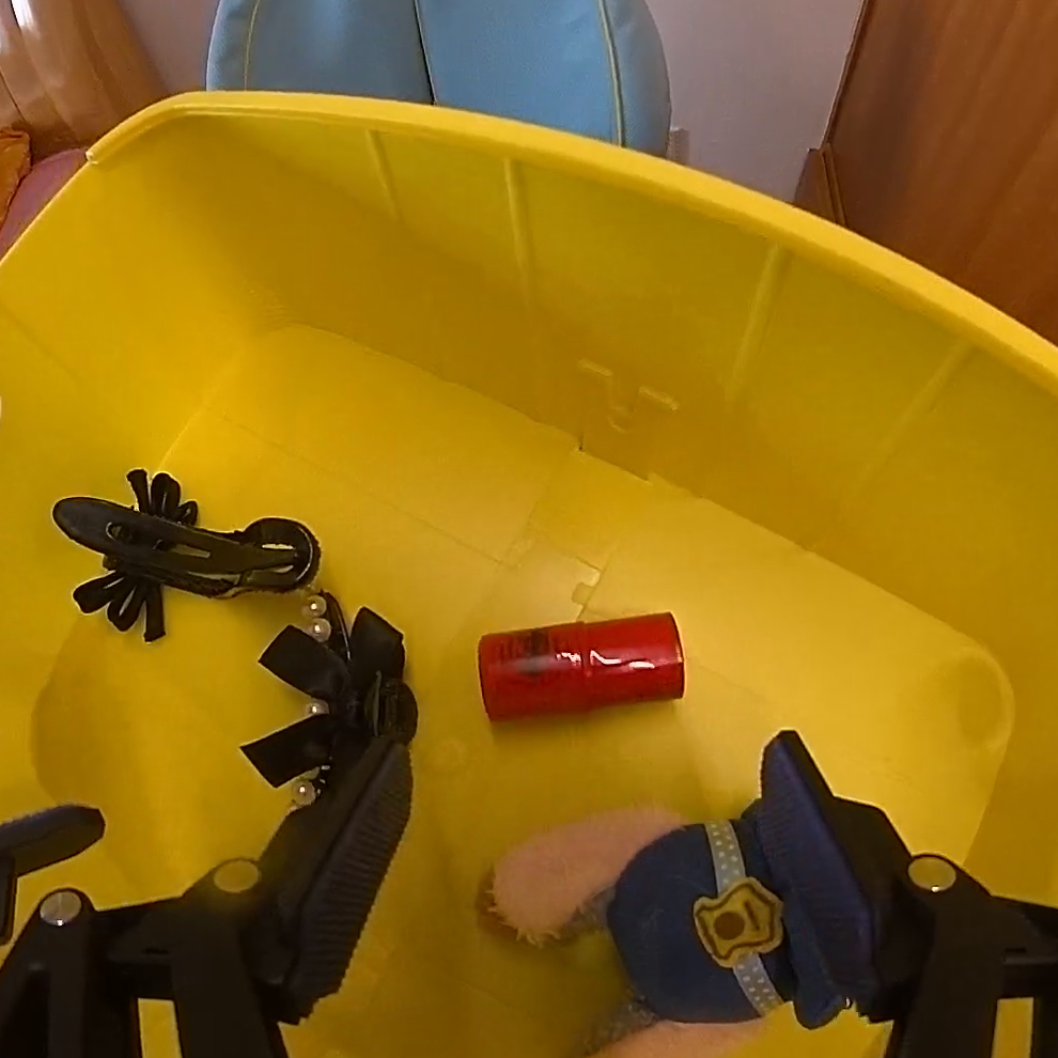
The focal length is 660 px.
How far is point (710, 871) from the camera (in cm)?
13.6
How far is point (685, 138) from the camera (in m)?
0.85
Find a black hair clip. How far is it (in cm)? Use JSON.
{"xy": [349, 674], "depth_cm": 16.8}
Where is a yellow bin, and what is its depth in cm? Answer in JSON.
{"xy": [540, 375], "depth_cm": 19.4}
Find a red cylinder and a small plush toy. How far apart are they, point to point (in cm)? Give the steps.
Red cylinder: pixel (558, 669), depth ≈ 17.0 cm
Small plush toy: pixel (700, 905), depth ≈ 13.1 cm
Offset in the image plane ≈ 5.9 cm
Depth offset = 17.0 − 13.1 = 3.9 cm
Straight-line distance = √(offset in the image plane² + depth offset²) = √(5.9² + 3.9²) = 7.1 cm
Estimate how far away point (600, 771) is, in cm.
18.6
